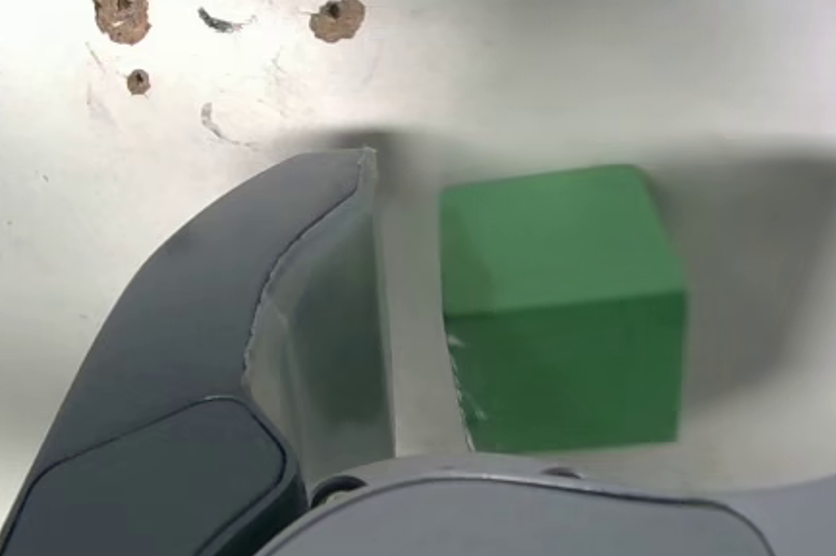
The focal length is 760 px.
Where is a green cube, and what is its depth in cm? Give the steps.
Location: (562, 309)
Endpoints: (445, 318), (685, 300)
Apparent size = sqrt((685 - 445)^2 + (318 - 300)^2) = 241 px
Actual size ≈ 3.8 cm
Distance from the camera = focal length * actual size / apparent size = 760 * 3.8 / 241 = 12.0 cm
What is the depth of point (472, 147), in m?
0.15
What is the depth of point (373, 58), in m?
0.14
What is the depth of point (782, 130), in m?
0.15
